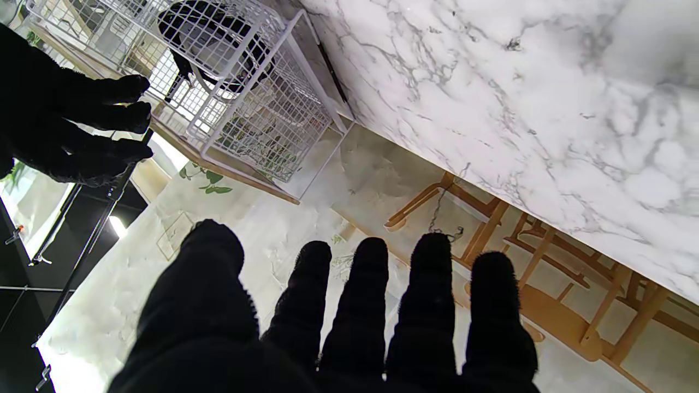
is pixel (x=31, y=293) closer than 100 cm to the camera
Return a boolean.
False
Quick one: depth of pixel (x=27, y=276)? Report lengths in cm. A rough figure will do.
Approximately 268 cm
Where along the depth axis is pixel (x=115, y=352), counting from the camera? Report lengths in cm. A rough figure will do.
Approximately 80 cm
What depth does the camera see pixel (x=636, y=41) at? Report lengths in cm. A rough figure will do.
Approximately 13 cm
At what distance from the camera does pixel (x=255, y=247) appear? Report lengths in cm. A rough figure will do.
Approximately 75 cm
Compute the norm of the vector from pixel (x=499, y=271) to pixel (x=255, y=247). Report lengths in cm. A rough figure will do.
Approximately 70 cm
